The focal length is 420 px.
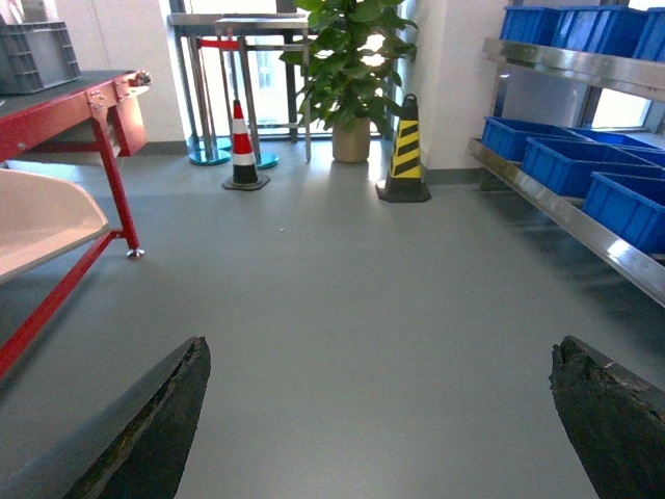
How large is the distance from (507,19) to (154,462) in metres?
2.68

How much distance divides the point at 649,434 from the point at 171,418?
0.09 metres

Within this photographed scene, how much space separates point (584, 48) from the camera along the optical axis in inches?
65.47

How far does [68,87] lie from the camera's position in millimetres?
1704

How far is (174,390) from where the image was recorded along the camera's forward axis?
0.08m

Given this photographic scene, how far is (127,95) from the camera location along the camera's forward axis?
2.03 m

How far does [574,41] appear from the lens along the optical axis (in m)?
1.73

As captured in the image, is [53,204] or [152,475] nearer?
[152,475]

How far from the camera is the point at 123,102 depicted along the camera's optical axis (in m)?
2.02

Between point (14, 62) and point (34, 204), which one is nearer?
point (34, 204)

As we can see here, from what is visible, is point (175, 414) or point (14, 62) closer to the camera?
point (175, 414)

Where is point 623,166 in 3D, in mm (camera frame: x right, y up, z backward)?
(1228, 393, -1797)

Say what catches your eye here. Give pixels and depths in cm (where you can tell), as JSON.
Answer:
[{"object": "red-framed table", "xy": [62, 115], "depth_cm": 150.4}, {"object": "yellow-black cone", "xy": [404, 151], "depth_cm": 266.0}, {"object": "shelf", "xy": [582, 222], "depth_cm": 168.7}, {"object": "red-white cone", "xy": [244, 151]}, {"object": "tray", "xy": [42, 218], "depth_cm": 28.3}, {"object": "potted plant", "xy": [348, 62]}]

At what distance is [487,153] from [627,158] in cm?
71.0

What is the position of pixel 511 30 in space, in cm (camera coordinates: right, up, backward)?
(90.0, 119.8, -218.6)

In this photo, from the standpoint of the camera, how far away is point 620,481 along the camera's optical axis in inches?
3.01

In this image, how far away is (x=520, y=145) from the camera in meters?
2.23
